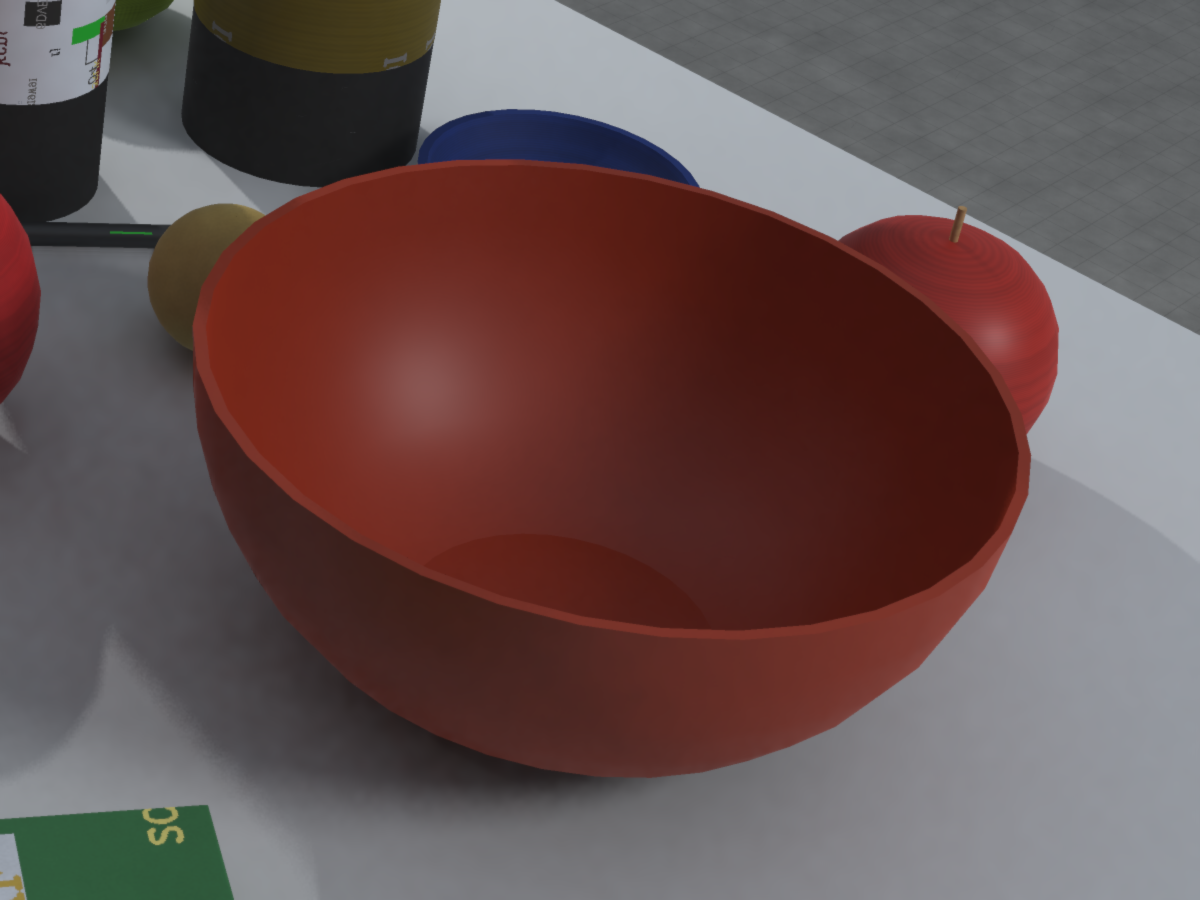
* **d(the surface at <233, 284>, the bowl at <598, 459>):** 12.3 cm
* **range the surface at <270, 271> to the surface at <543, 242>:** 8.5 cm
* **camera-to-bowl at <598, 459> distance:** 74.4 cm
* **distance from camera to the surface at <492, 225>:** 73.4 cm
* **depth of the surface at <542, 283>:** 74.3 cm
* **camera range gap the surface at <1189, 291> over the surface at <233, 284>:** 164.7 cm
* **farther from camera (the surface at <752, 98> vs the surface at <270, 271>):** The surface at <752, 98>
